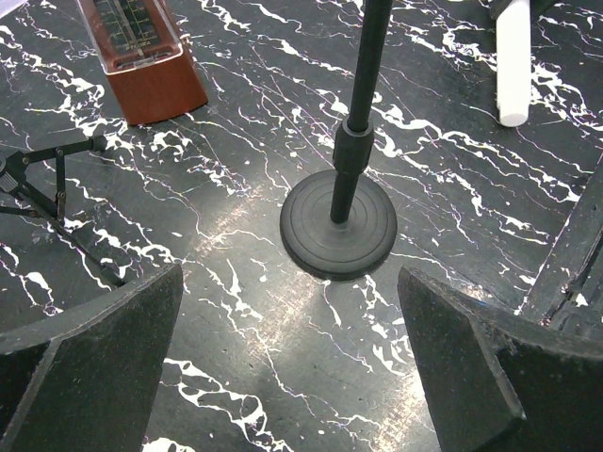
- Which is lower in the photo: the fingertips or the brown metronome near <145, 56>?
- The fingertips are lower in the photo.
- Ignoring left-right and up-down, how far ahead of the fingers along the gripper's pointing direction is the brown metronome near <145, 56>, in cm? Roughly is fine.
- Close to 28 cm.
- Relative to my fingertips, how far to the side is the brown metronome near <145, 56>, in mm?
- 145 mm to the left to line up with the brown metronome near <145, 56>.
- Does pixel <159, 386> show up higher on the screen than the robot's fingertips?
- No.
